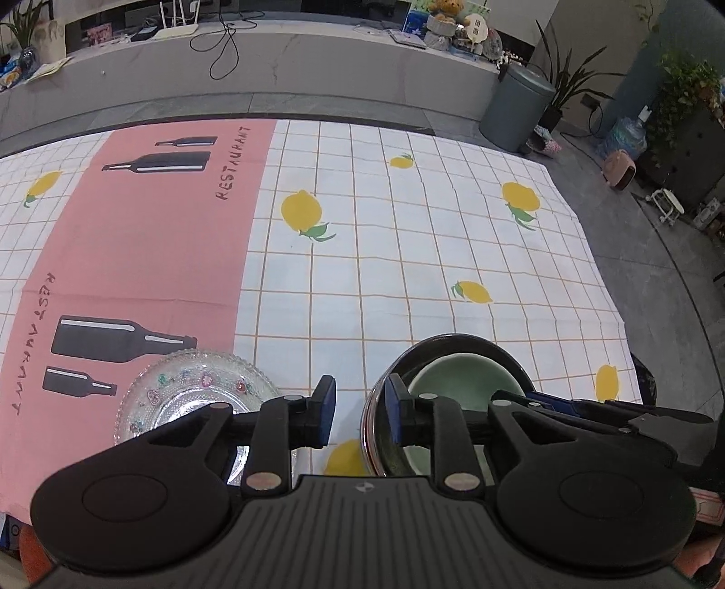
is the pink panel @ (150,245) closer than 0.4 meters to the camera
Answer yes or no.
yes
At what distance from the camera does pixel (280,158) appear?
0.414 meters
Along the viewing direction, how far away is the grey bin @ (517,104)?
1.171 meters
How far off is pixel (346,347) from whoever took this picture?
0.304 meters
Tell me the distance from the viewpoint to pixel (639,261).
1.231 meters
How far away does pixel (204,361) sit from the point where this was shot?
0.249 meters
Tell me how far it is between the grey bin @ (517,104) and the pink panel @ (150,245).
1.470 meters
